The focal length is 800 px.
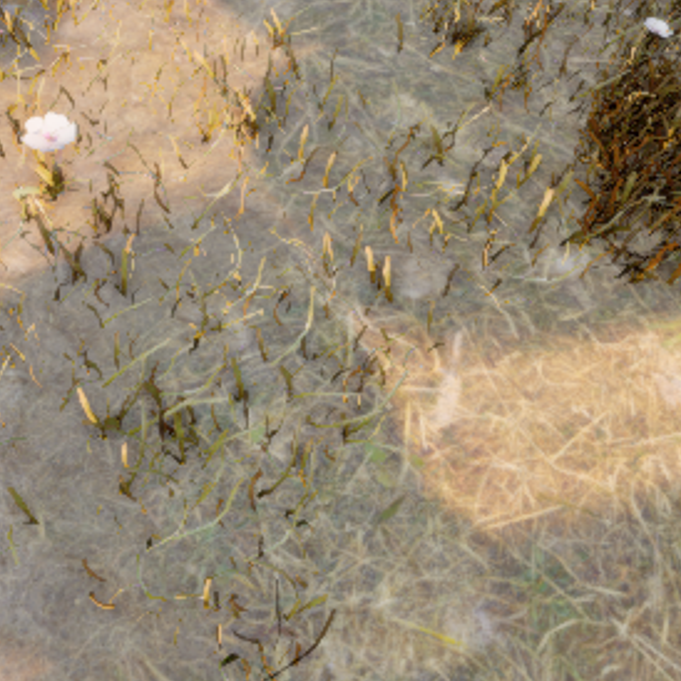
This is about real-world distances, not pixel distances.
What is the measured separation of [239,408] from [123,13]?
10.9 ft

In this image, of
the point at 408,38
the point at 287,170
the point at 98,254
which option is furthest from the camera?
the point at 408,38

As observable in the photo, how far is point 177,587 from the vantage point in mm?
3677

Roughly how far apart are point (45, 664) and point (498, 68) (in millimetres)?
4994

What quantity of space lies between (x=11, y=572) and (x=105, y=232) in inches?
77.0

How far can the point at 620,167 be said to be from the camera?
17.7 feet

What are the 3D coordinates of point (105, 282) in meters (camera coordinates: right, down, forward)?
(-1.34, -0.33, 4.35)

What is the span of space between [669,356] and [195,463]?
9.30ft

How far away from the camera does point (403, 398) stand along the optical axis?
446cm

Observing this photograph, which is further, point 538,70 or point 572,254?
point 538,70

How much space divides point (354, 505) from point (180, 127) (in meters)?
2.76

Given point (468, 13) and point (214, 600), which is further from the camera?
point (468, 13)

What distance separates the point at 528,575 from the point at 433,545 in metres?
0.45

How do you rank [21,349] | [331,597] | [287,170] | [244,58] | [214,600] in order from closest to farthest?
[214,600], [331,597], [21,349], [287,170], [244,58]

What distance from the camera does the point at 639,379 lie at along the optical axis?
16.1 ft

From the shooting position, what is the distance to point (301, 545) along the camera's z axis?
373cm

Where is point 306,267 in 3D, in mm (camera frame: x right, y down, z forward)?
(-224, -455, 4790)

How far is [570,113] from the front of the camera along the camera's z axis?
5.90m

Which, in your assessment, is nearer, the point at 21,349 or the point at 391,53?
the point at 21,349

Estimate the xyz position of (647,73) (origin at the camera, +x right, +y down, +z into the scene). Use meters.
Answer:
(2.23, -2.01, 6.14)

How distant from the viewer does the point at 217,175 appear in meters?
5.05

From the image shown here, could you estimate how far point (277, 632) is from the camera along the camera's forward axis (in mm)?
3677

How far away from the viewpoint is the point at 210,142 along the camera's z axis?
5187 millimetres
